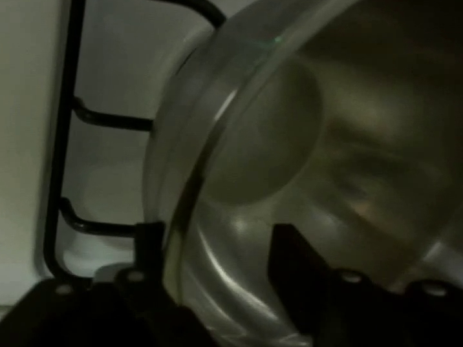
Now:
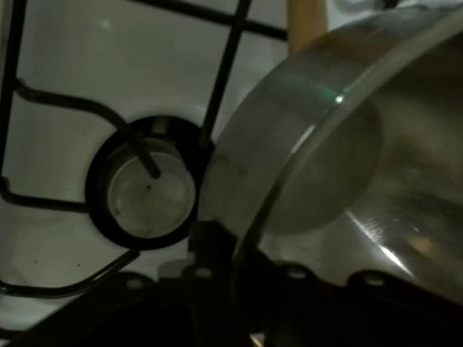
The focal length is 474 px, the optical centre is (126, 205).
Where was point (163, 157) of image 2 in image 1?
hidden
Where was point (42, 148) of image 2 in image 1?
[119, 58]
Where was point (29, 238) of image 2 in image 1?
[104, 168]
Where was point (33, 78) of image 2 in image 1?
out of view
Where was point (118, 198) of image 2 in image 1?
hidden
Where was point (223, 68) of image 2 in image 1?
out of view
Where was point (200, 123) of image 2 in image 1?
hidden
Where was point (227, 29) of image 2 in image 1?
out of view
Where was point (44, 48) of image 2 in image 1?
out of view
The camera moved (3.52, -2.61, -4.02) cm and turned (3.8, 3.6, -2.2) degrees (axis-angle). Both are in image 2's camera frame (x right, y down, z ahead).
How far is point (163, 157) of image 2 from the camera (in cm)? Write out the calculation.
Same point in image 1: hidden, so can't triangulate
Estimated depth ≈ 31.1 cm
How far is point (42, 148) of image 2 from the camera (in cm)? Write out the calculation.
Same point in image 1: (119, 58)
Lens distortion: small
With the camera's turn undone = (119, 58) rotated by (-3.8, -3.6, 2.2) degrees = (95, 91)
Parallax in y = 91 − 148 = -57 px
Pixels from centre = 91 − 205 = -114 px
Depth = (focal length × move down − pixels from centre × move ahead) / parallax = (474 × (-2.61) − (-114) × (-4.02)) / (-57) = (-1237.14 − 458.28) / (-57) = -1695.42 / (-57) = 29.7 cm
